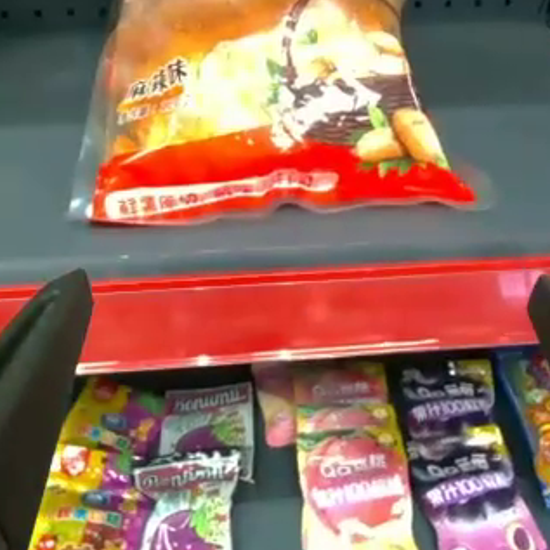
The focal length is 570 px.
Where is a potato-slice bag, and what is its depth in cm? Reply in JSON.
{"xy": [273, 101], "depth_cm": 24.7}
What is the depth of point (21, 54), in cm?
41.1
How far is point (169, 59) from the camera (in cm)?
26.0
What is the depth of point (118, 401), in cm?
66.6
